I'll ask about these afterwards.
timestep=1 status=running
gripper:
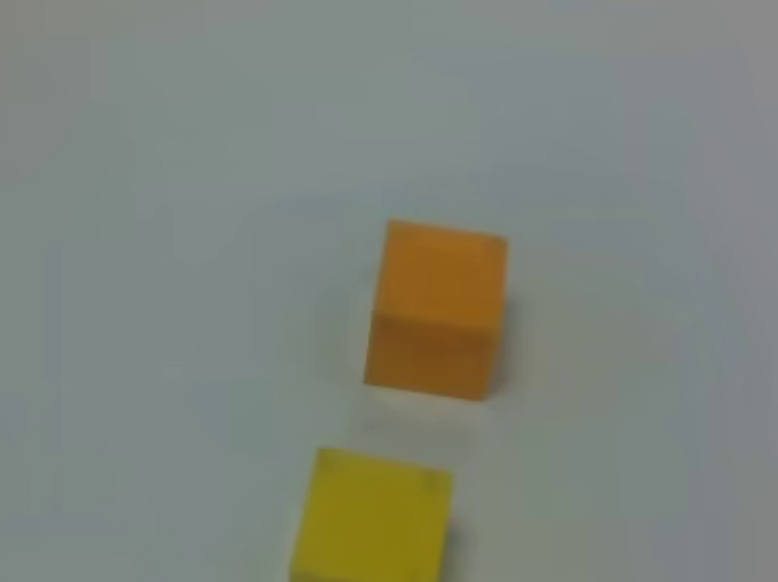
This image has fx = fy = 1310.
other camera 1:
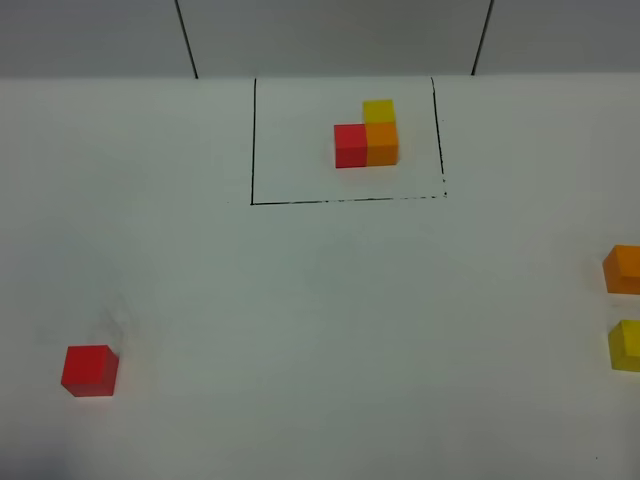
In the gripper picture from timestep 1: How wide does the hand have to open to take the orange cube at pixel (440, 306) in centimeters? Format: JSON {"estimate_cm": 4.1}
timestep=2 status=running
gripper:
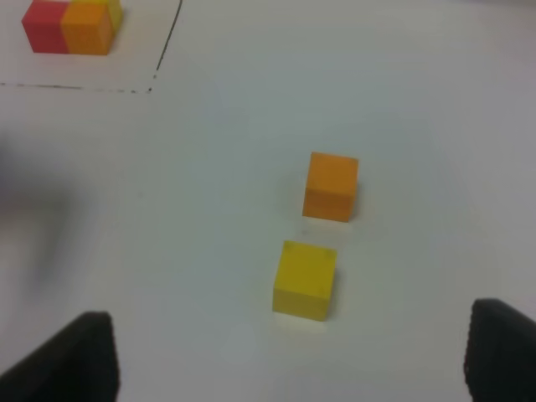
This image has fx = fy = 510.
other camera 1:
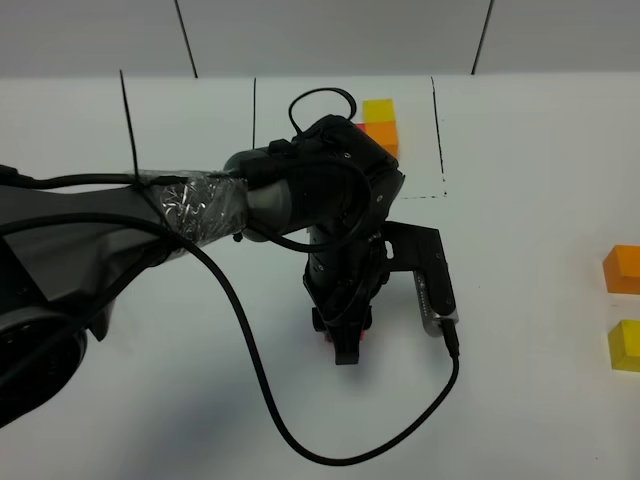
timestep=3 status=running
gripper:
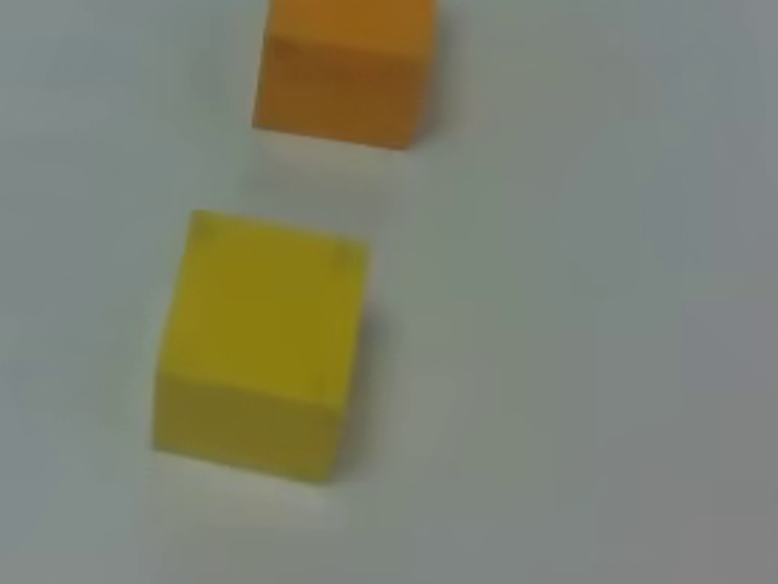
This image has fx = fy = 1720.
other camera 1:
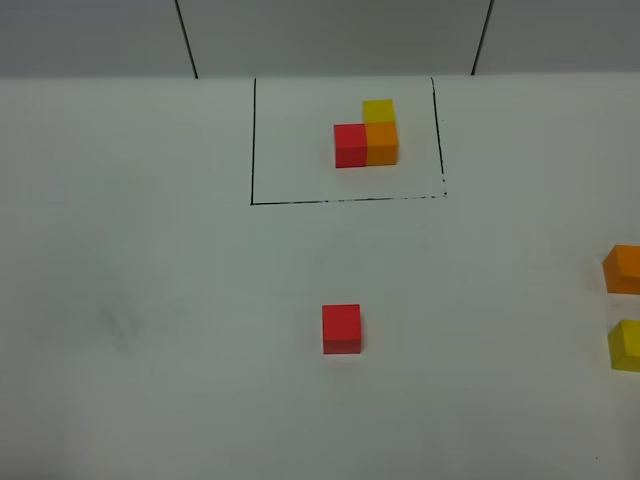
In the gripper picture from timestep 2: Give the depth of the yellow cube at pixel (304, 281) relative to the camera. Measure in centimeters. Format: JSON {"estimate_cm": 36.1}
